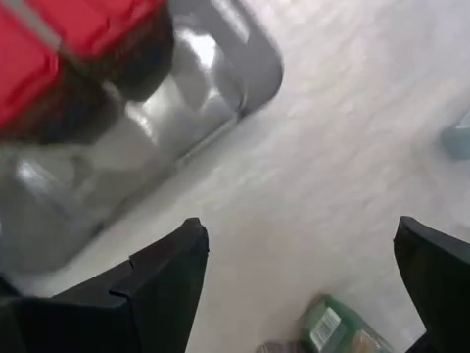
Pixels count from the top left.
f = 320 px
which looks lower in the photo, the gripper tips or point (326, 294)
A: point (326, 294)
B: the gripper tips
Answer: A
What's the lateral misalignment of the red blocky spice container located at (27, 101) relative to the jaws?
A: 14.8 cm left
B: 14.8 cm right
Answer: A
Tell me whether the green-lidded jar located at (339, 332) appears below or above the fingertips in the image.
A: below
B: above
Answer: A
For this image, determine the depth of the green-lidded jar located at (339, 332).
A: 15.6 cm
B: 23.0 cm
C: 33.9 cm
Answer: B
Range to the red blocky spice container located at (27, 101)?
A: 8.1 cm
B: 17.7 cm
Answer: B
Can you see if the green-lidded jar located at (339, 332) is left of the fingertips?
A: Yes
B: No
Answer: B
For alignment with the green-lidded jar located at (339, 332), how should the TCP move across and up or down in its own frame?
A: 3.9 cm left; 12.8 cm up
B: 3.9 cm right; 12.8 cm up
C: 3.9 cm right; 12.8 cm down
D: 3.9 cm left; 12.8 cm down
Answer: C
